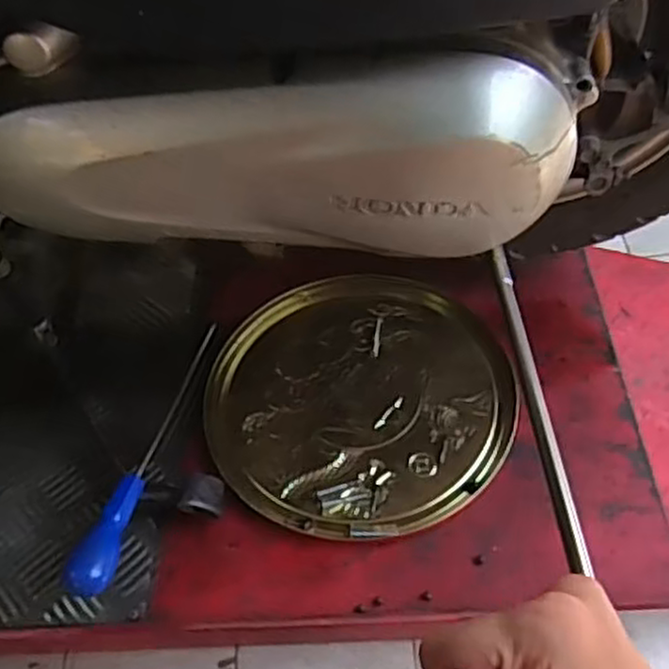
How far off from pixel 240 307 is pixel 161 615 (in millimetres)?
314

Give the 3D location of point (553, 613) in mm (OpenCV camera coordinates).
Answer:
(69, 88, 233)

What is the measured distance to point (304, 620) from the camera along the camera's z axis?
1.739 ft

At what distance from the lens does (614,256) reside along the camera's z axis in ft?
3.254

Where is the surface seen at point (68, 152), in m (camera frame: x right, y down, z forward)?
(-0.144, -0.098, 0.400)

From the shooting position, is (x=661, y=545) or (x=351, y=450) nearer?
(x=661, y=545)

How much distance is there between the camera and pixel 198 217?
0.441 metres

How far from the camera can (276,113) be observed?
15.76 inches

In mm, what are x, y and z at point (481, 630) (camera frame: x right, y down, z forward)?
(48, 96, 241)

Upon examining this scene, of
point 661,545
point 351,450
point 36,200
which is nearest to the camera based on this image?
point 36,200

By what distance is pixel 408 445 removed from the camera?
61.2cm

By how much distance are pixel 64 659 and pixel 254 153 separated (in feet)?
2.325

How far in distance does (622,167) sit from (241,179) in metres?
0.322

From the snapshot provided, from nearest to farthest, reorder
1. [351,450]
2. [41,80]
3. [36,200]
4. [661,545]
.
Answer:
[41,80] → [36,200] → [661,545] → [351,450]

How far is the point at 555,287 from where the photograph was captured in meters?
0.714

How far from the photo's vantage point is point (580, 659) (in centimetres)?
22.6

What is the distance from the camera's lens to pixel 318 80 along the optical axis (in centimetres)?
39.3

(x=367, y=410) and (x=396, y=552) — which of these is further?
(x=367, y=410)

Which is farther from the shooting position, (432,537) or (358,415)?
(358,415)

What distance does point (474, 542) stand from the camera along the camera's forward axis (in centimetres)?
55.4

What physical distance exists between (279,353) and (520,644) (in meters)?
0.473

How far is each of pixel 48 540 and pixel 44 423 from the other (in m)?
0.106

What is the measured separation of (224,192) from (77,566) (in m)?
0.279
